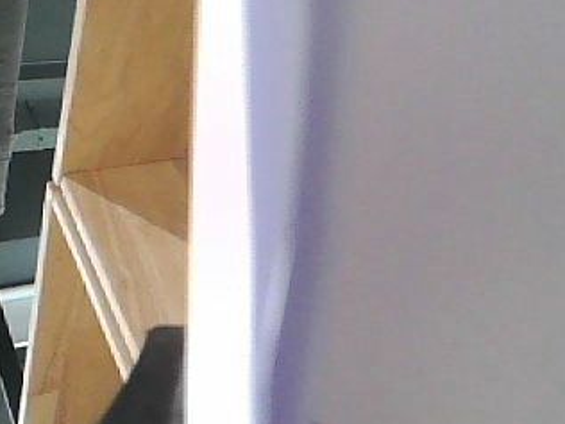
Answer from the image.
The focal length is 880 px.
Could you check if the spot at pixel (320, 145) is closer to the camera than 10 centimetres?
no
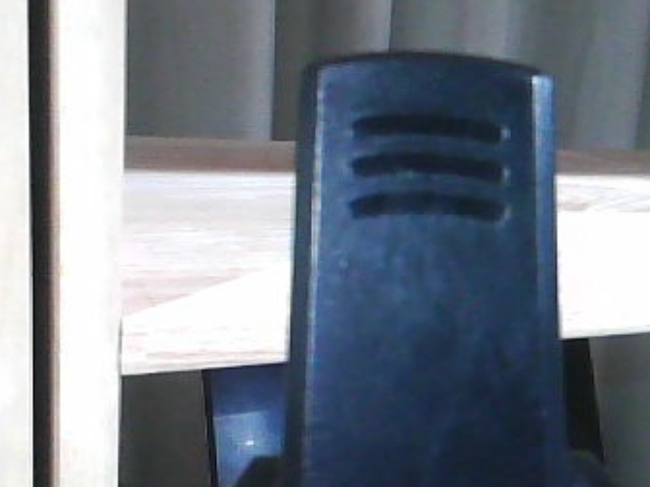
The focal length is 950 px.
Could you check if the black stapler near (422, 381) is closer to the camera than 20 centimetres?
yes
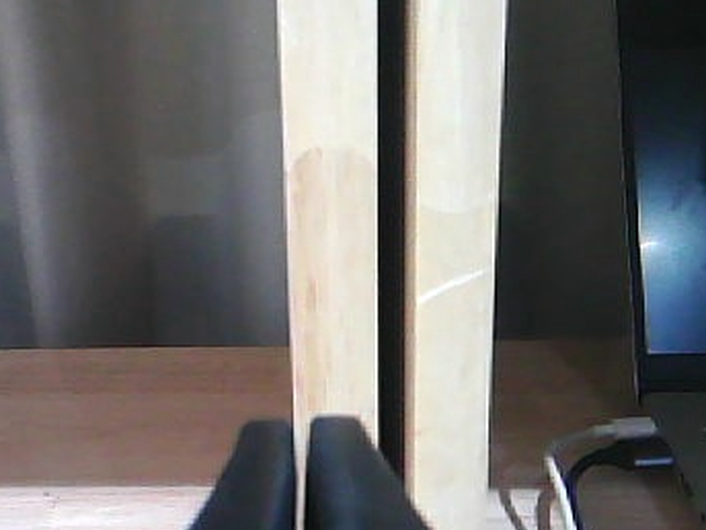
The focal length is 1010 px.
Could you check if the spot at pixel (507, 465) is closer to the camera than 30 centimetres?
no
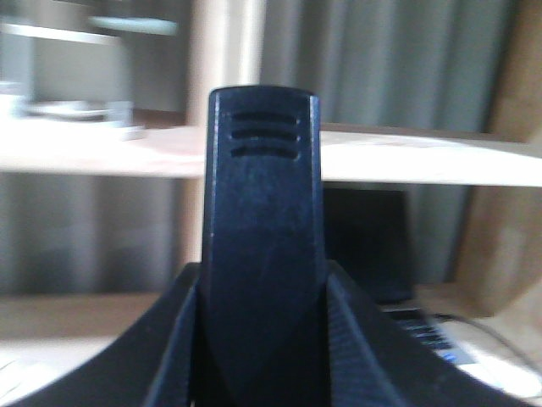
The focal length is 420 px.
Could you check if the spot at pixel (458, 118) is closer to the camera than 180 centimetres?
yes
